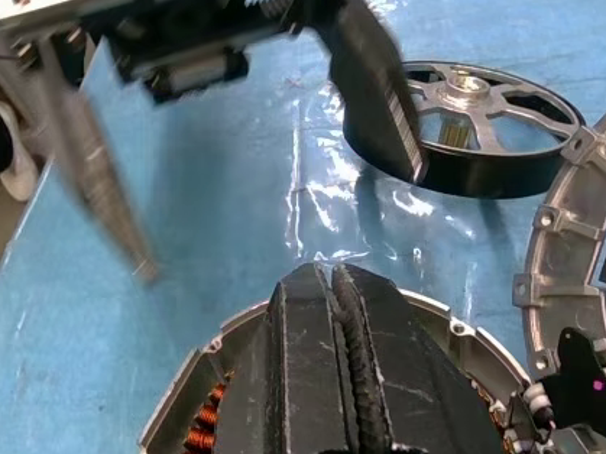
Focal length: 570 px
What is the distance between the surface at (236,208) and the surface at (216,386), measured point to point?
About 89 millimeters.

Checking: how far is the surface at (508,369) from my camera right now?
About 134 millimeters.

depth of the surface at (236,208)
About 226 millimeters.

Please compute the straight-line distance between the surface at (508,369) and the surface at (268,16).
About 127 millimeters.

farther from camera: the surface at (216,386) than the surface at (268,16)?
No.

Checking: how far is the surface at (603,129) from my camera right now?
About 128 millimeters.

Can you tell how far the surface at (29,227) is from the camera?
About 240 millimeters.

Checking: how far is the surface at (29,227) from the surface at (165,232)?
About 67 millimeters.

